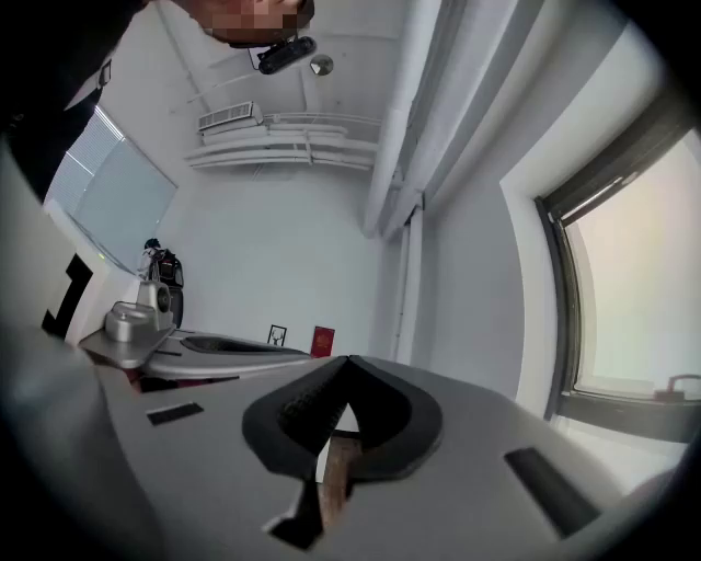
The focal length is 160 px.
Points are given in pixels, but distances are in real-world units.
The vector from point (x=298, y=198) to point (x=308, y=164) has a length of 2.0 ft.
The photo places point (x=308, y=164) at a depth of 6.4 ft.
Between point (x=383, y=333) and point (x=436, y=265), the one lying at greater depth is point (x=383, y=333).
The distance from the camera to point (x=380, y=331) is 4.6 ft.
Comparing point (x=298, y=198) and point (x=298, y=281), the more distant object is point (x=298, y=198).
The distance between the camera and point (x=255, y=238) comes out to 5.4 ft.
